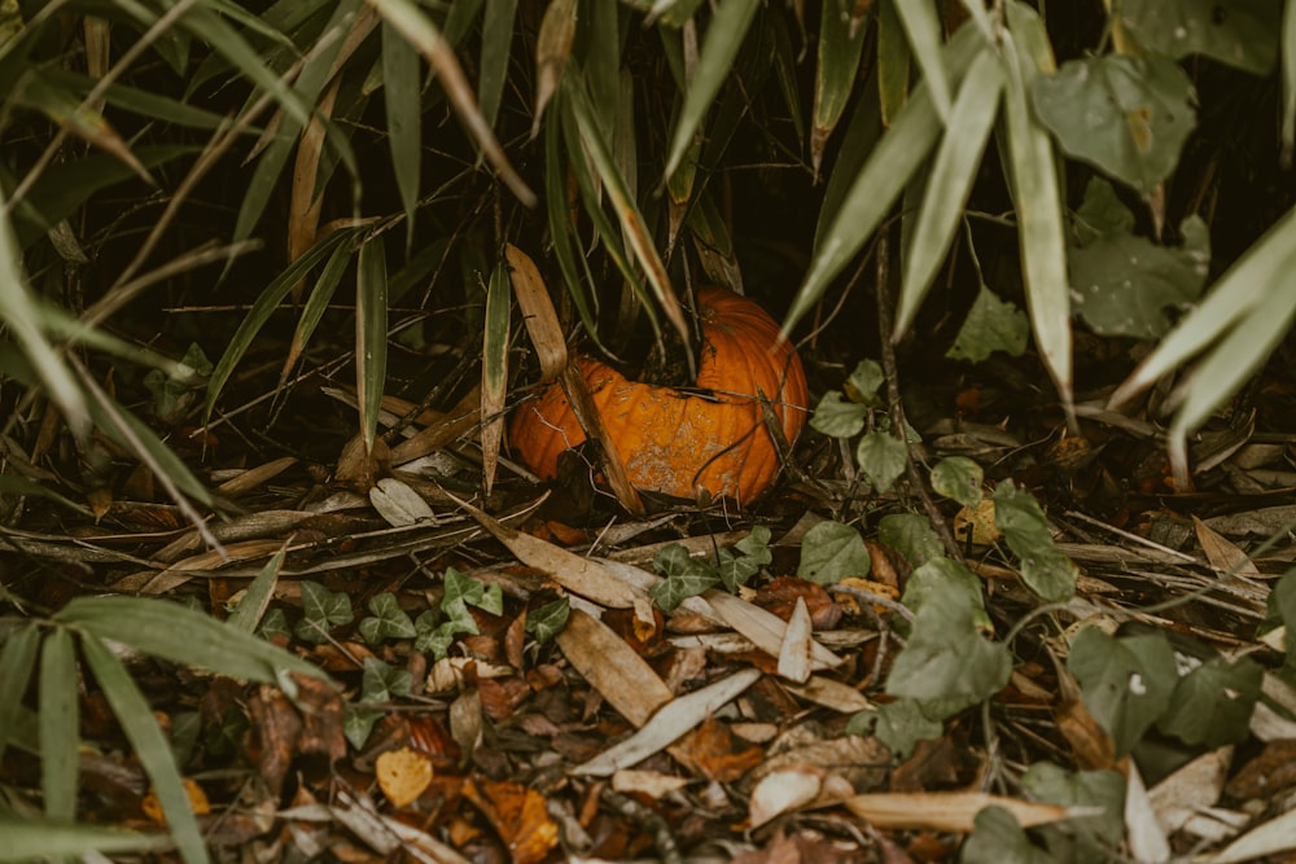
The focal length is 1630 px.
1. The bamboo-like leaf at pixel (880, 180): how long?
roughly 0.215 metres
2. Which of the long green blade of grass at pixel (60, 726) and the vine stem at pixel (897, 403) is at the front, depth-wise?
the long green blade of grass
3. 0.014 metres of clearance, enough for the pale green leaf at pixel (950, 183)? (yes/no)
no
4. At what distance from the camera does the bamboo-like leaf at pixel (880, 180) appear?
roughly 0.976 metres
